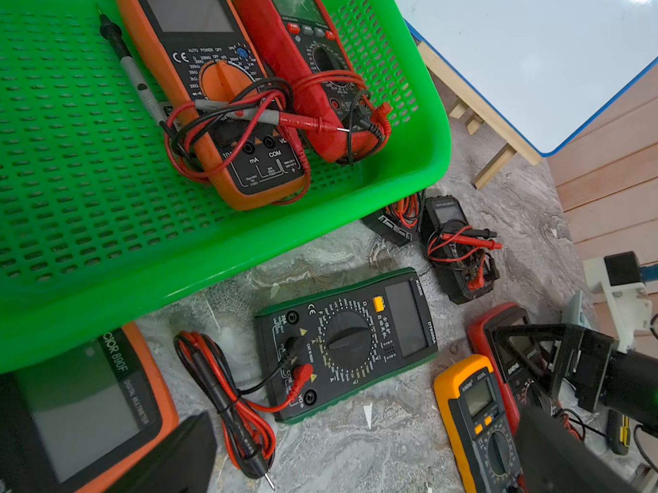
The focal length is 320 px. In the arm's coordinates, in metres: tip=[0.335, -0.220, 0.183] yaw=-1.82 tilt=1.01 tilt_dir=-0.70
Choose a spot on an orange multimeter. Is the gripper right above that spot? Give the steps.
Orange multimeter: pixel (52, 420)
Where the gripper would land: (238, 405)
Offset right in the picture: about -0.085 m
Offset up in the picture: about -0.003 m
Picture right, in the arm's axes = (cos(yaw), sin(yaw)) = (cos(-1.82), sin(-1.82)) = (-0.247, -0.969)
Picture up, in the arm's axes = (-sin(yaw), cos(yaw)) = (0.969, -0.247)
Move = offset right * picture right + offset up * picture up = -0.085 * (-0.247, -0.969) + (-0.003) * (0.969, -0.247) = (0.018, 0.083) m
New position = tip + move = (0.335, -0.220) + (0.018, 0.083) = (0.353, -0.137) m
Distance to move = sqrt(0.018^2 + 0.083^2) = 0.085 m
Lined up (within 0.02 m)? 0.085 >= 0.02, so no
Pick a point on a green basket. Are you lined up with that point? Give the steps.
Green basket: pixel (61, 170)
Where the gripper would land: (238, 405)
Offset right in the picture: about -0.122 m
Offset up in the picture: about 0.129 m
Picture right, in the arm's axes = (cos(yaw), sin(yaw)) = (cos(-1.82), sin(-1.82)) = (-0.247, -0.969)
Picture up, in the arm's axes = (-sin(yaw), cos(yaw)) = (0.969, -0.247)
Move = offset right * picture right + offset up * picture up = -0.122 * (-0.247, -0.969) + 0.129 * (0.969, -0.247) = (0.155, 0.086) m
New position = tip + move = (0.335, -0.220) + (0.155, 0.086) = (0.490, -0.134) m
Distance to move = sqrt(0.155^2 + 0.086^2) = 0.177 m
Lined up (within 0.02 m)? 0.177 >= 0.02, so no
